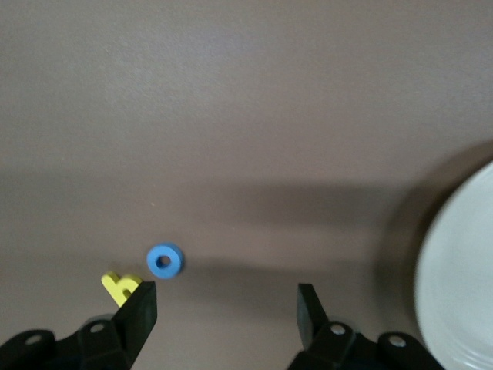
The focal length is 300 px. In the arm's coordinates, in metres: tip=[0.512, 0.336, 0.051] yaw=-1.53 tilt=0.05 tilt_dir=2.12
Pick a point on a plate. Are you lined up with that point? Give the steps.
Plate: at (454, 271)
Spot straight below the gripper: (236, 255)
Gap right in the image ≈ 0.159 m
Gap up in the image ≈ -0.011 m
Image right, in the arm's axes = (cos(yaw), sin(yaw)) = (cos(-1.53), sin(-1.53)) = (0.041, -0.999)
Image up, in the arm's axes = (-sin(yaw), cos(yaw)) = (0.999, 0.041)
Move = gap right × image right + gap up × image up = 0.159 × (0.041, -0.999) + (-0.011) × (0.999, 0.041) = (-0.004, -0.159) m
Goal = tip + move = (0.512, 0.336) + (-0.004, -0.159) = (0.508, 0.177) m
Length of the move = √((-0.004)² + (-0.159)²) = 0.159 m
Lined up (within 0.02 m)? 0.159 ≥ 0.02, so no
